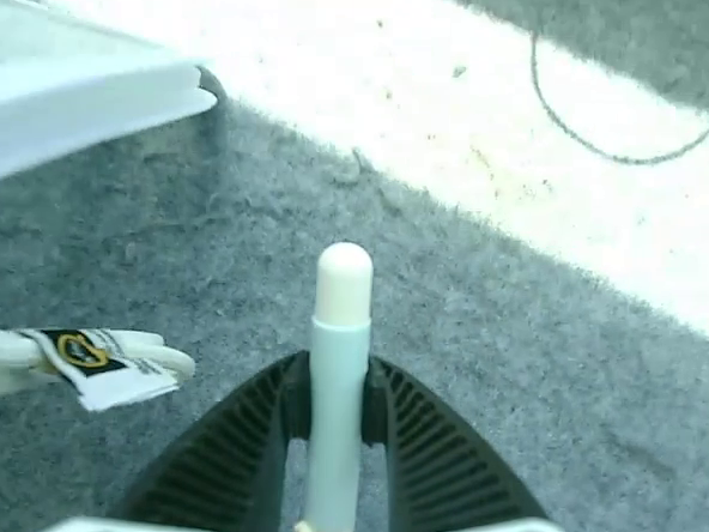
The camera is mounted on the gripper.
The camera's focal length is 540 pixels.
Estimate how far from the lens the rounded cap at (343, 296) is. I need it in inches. 4.7 in.
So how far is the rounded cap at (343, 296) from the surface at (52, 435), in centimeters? 15.9 cm.
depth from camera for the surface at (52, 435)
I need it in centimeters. 21.3 cm.
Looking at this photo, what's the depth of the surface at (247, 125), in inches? 8.8 in.
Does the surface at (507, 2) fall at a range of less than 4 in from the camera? No.
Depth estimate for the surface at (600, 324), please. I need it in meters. 0.219 m.
